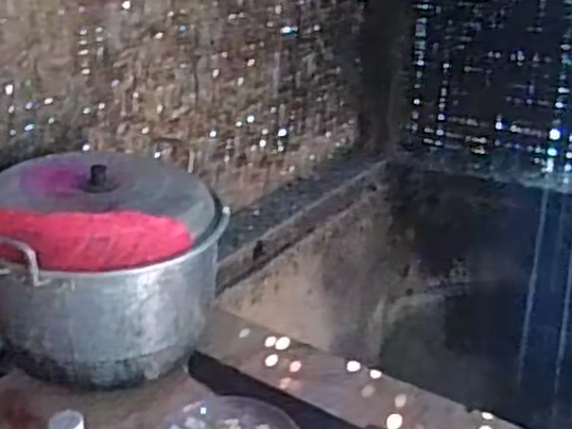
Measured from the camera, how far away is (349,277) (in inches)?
78.44

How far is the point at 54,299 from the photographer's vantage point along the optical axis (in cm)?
87.3

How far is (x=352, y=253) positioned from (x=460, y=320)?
355 mm

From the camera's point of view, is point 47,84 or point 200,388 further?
point 47,84

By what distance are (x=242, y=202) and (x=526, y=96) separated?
29.36 inches

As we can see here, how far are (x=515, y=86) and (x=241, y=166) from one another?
0.73 meters

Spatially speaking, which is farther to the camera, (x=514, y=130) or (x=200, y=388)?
(x=514, y=130)

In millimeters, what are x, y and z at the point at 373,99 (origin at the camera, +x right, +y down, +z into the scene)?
(226, -300, 2044)

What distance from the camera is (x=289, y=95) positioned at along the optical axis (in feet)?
5.55

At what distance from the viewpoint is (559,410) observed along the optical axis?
1.60 meters

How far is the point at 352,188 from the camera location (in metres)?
1.88

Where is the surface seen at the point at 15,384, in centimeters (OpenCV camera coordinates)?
(-33.6, 21.1, 95.7)

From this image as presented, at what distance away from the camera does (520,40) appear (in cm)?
188.0

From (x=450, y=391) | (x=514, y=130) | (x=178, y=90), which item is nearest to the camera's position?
(x=178, y=90)

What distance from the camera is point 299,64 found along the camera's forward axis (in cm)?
170.2

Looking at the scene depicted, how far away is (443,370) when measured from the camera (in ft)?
7.10

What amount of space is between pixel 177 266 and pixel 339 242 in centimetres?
98.9

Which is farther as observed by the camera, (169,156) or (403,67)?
(403,67)

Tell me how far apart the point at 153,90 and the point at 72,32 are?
0.21 meters

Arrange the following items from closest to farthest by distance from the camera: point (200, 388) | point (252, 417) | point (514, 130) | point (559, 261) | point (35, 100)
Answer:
point (252, 417)
point (200, 388)
point (35, 100)
point (559, 261)
point (514, 130)

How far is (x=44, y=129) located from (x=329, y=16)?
2.752 ft

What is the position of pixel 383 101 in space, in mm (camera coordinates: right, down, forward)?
(254, -294, 2043)

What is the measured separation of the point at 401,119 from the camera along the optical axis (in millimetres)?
2043
